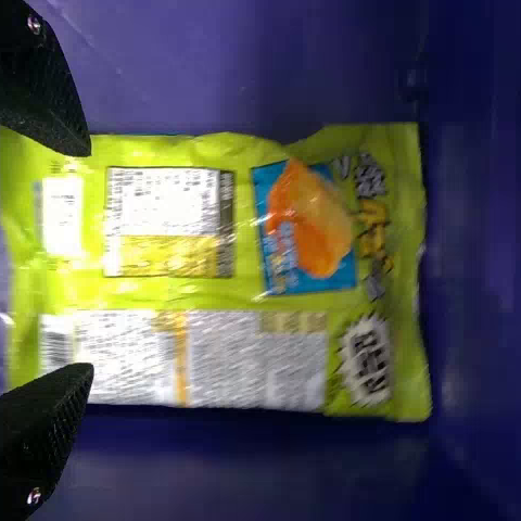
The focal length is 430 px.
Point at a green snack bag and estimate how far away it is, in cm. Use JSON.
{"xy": [224, 282], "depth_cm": 22.0}
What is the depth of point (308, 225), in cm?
22.0
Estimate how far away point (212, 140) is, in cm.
22.8
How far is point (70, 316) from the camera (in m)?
0.22
